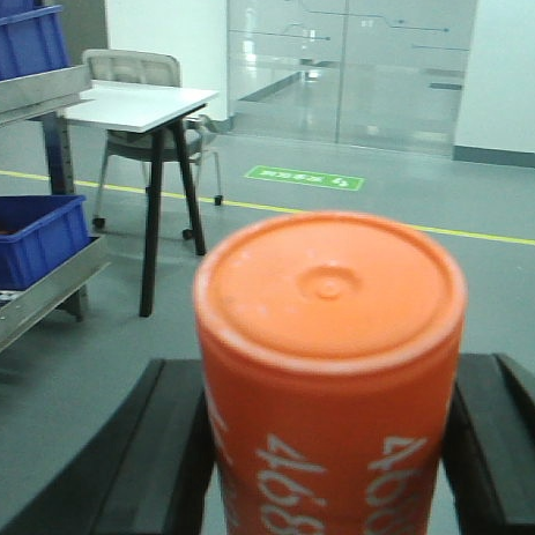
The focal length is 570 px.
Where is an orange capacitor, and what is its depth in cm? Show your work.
Pixel: (329, 312)
Edge pixels: (205, 373), (454, 373)
Size in the image = 454 − 205 = 249 px
Physical size ≈ 3.6 cm
Distance from the camera = focal length × physical size ÷ size in the image = 570 × 3.6 ÷ 249 = 8.2 cm
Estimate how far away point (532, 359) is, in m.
1.949
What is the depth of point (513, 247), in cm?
279.2
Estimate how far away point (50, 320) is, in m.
2.053
